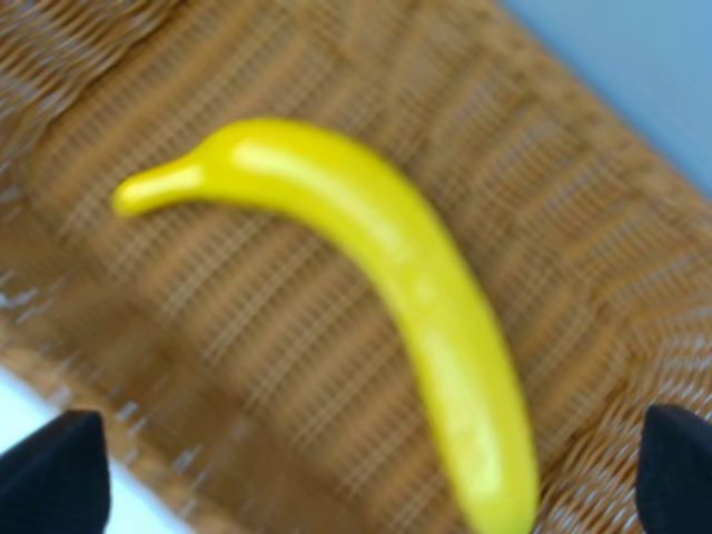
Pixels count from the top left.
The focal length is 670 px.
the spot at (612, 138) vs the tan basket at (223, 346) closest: The spot at (612, 138).
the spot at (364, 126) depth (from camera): 26.3 cm.
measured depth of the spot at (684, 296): 24.3 cm.
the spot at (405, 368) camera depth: 26.0 cm.
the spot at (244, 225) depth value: 25.6 cm.
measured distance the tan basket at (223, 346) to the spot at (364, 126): 10.1 cm.
